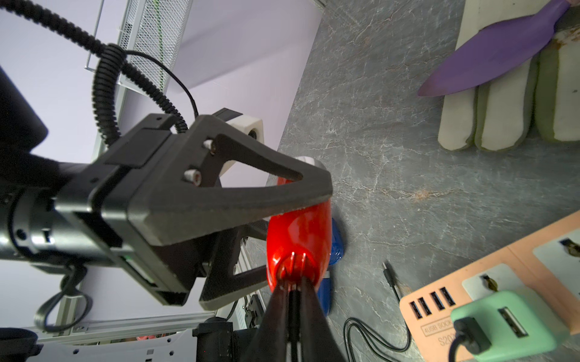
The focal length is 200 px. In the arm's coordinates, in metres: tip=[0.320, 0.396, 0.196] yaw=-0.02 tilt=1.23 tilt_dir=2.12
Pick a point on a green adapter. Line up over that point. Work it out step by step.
Green adapter: at (524, 329)
Going straight down, the gripper lands at: (445, 289)
Error right in the image ~ 0.050 m
Error up in the image ~ -0.016 m
Image right, in the arm's axes = (cos(yaw), sin(yaw)) = (cos(-0.02), sin(-0.02)) = (1.000, -0.020)
Image up, in the arm's axes = (-sin(yaw), cos(yaw)) = (0.020, 1.000)
Move = error right * image right + error up * image up = 0.050 * (1.000, -0.020) + (-0.016) * (0.020, 1.000) = (0.050, -0.017) m
Target = tip + move = (0.320, 0.396) + (0.050, -0.017) = (0.370, 0.379) m
Distance to move = sqrt(0.050**2 + (-0.017)**2) = 0.053 m
Already lined up (within 0.02 m)? 0.053 >= 0.02, so no
